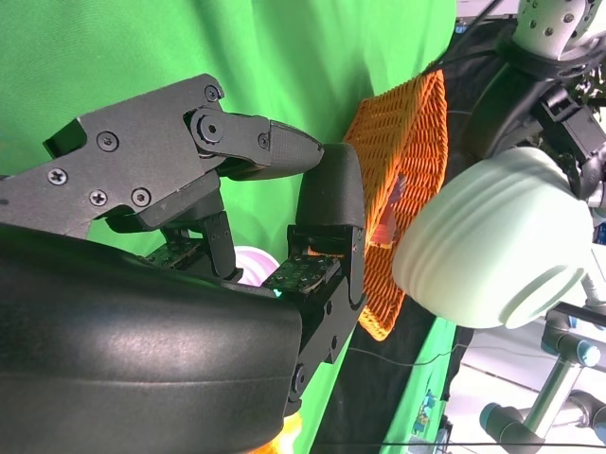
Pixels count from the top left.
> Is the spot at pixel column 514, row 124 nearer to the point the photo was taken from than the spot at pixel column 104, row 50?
Nope.
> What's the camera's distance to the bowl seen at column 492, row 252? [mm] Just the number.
309
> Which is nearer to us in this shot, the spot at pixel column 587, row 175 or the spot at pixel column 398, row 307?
spot at pixel column 587, row 175
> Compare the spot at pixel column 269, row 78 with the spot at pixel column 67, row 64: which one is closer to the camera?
spot at pixel column 67, row 64
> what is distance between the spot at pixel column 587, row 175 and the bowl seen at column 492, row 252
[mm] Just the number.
102
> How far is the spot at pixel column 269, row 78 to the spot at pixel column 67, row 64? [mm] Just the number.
153
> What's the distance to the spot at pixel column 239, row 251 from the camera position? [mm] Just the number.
270
